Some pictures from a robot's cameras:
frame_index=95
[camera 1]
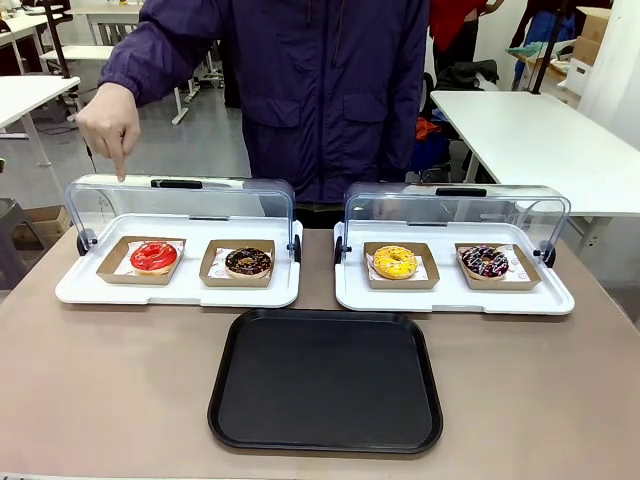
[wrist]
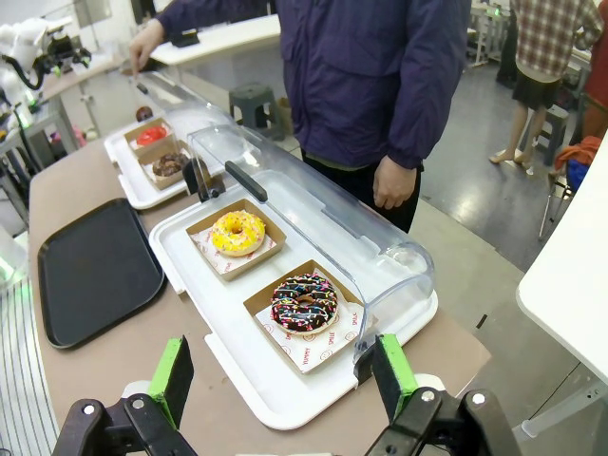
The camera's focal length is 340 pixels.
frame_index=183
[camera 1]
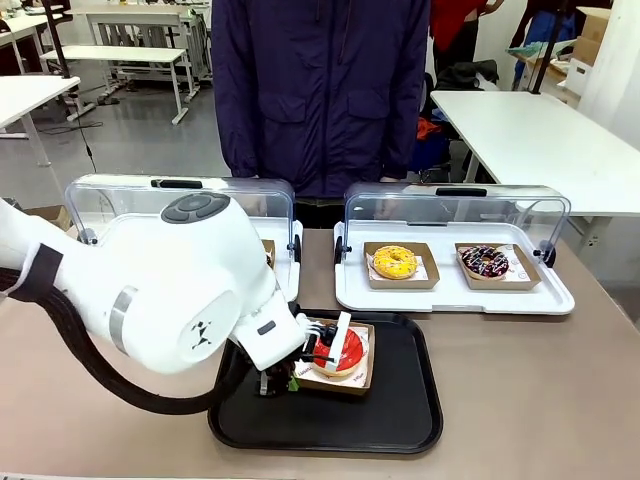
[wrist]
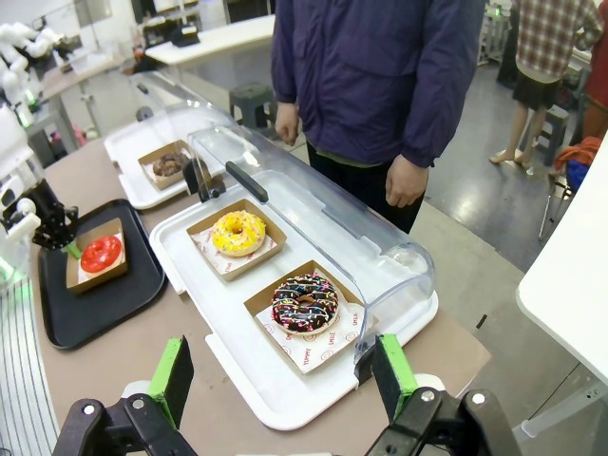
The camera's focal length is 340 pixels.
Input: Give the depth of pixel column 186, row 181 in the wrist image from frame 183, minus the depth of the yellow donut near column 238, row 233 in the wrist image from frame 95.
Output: 0.109 metres.
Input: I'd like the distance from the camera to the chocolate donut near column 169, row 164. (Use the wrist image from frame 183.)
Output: Approximately 0.772 metres.
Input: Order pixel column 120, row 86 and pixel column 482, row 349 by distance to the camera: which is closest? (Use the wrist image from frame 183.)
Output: Pixel column 482, row 349.
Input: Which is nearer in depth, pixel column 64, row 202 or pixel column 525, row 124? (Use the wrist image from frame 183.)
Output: Pixel column 64, row 202.
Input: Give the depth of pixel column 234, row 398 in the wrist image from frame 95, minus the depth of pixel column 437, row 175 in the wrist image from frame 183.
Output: -1.635 metres.
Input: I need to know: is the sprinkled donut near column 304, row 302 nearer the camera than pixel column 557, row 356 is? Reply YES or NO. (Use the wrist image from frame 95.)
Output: YES.
